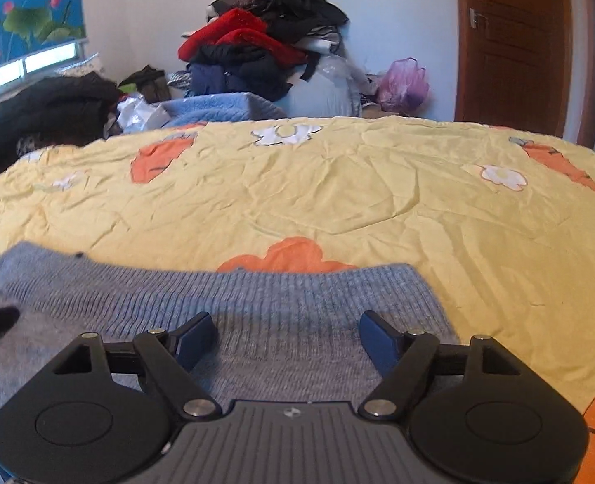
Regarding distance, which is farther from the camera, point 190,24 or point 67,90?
point 190,24

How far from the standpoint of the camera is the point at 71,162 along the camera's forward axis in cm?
44.8

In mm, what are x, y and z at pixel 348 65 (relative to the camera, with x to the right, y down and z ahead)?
(289, -989, 1505)

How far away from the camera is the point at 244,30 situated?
123.7 cm

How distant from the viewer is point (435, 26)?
151.1 centimetres

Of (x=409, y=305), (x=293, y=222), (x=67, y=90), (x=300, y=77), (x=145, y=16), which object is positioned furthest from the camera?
(x=145, y=16)

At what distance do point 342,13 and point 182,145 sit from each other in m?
1.87

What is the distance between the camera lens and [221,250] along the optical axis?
0.726 feet

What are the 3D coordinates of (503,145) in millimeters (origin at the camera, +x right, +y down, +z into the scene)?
(303, -141, 363)

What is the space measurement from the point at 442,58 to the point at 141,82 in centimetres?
226.5

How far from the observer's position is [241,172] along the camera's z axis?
0.32 meters

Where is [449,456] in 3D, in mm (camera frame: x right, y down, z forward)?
(28, 38, 40)

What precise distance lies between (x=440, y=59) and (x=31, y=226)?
2233mm

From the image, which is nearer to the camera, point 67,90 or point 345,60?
point 67,90

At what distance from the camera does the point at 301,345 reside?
141mm

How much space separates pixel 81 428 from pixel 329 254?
0.18 metres

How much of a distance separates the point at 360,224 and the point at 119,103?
748mm

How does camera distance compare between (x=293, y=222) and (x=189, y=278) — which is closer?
(x=189, y=278)

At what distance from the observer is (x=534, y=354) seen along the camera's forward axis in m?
0.12

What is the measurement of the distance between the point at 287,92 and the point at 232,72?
31.5cm

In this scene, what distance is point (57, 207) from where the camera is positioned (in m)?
0.31

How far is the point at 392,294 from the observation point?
0.15 meters

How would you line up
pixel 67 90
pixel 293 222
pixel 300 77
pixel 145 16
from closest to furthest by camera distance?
pixel 293 222 → pixel 67 90 → pixel 300 77 → pixel 145 16
